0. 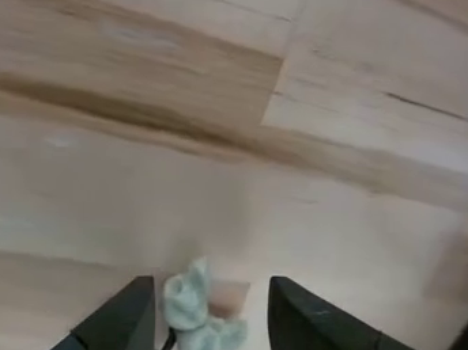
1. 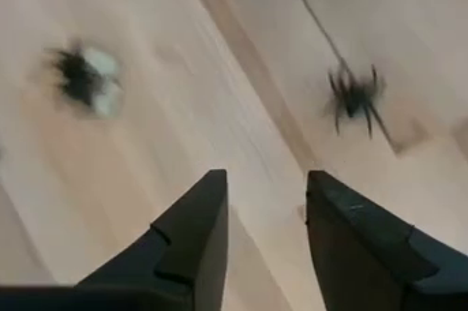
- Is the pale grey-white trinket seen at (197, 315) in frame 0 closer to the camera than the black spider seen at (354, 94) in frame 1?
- yep
